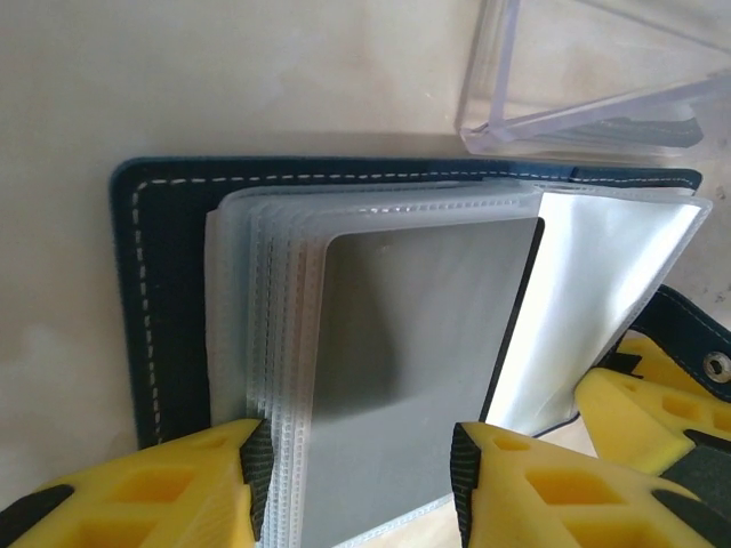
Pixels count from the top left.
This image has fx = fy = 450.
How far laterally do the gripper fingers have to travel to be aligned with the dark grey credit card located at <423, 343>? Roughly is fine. Right by 13 millimeters
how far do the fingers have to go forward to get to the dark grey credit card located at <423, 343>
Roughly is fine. 10 millimeters
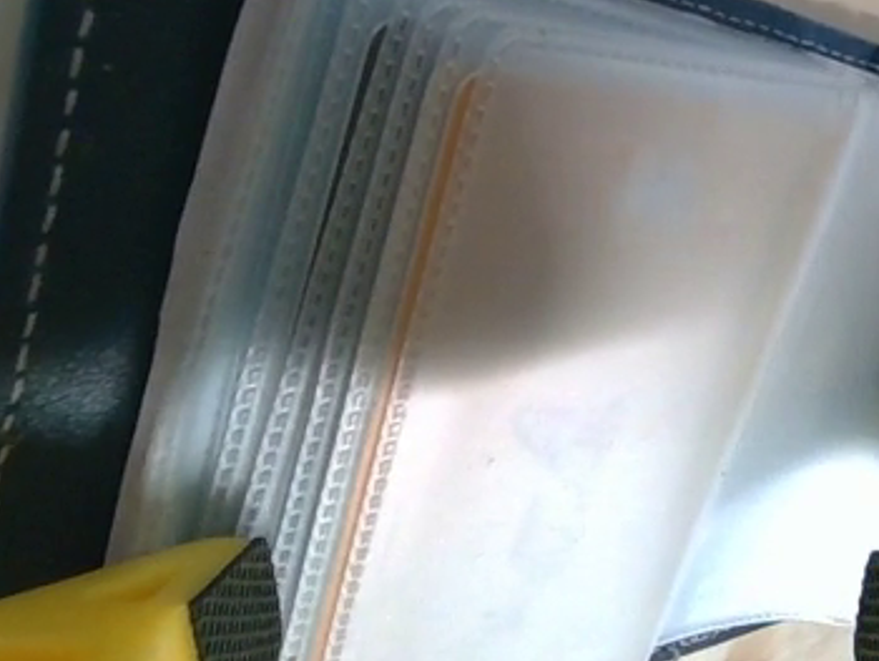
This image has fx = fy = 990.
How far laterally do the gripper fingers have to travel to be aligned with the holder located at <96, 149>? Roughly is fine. Left by 37 millimeters
